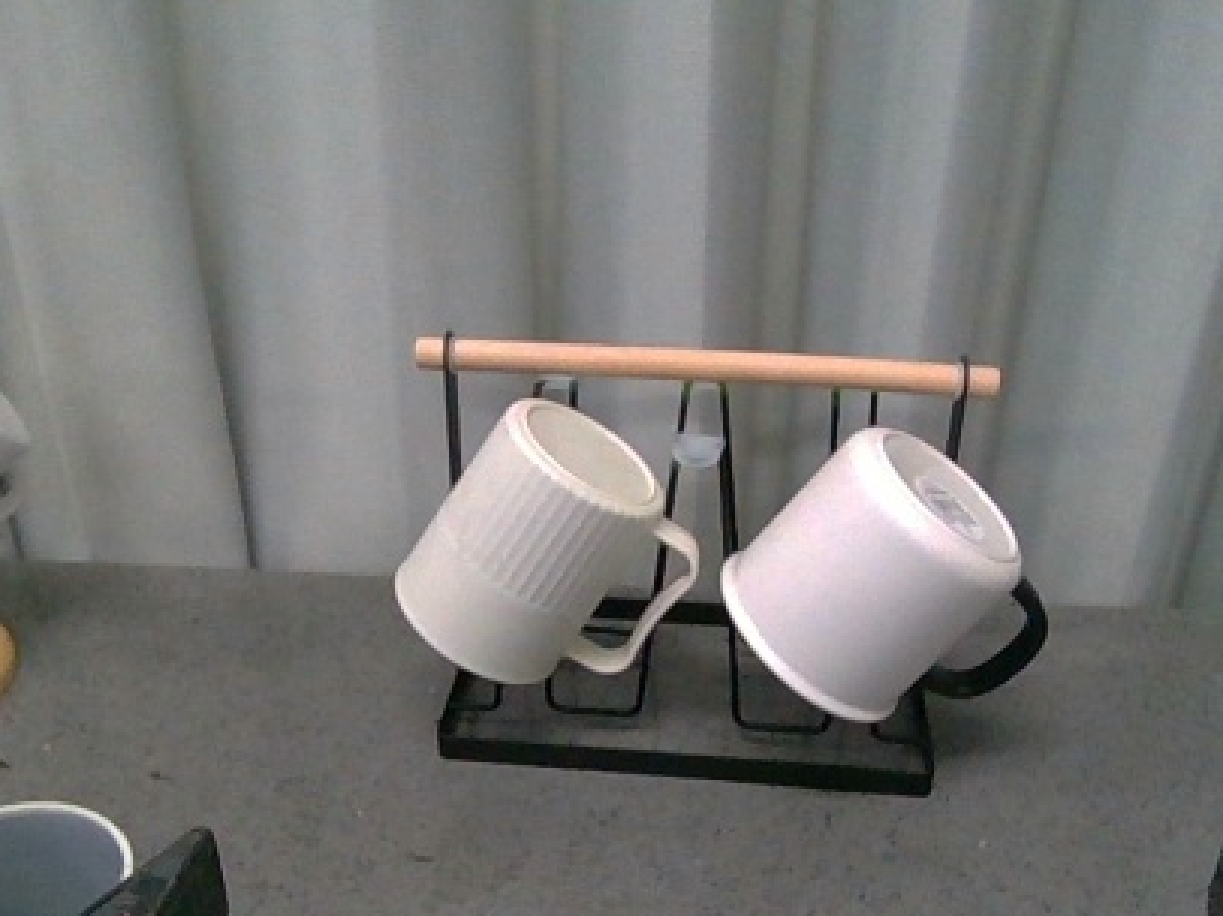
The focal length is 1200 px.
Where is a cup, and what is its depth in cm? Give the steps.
Location: (543, 522)
Edges: (476, 672), (631, 450)
Size in pixels = √((631 − 476)² + (672 − 450)²) = 271 px
Actual size ≈ 11.4 cm
Distance = focal length × actual size ÷ size in pixels = 1200 × 11.4 ÷ 271 = 50.5 cm
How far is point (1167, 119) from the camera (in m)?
0.562
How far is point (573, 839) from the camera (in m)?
0.509
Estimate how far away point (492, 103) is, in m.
0.571
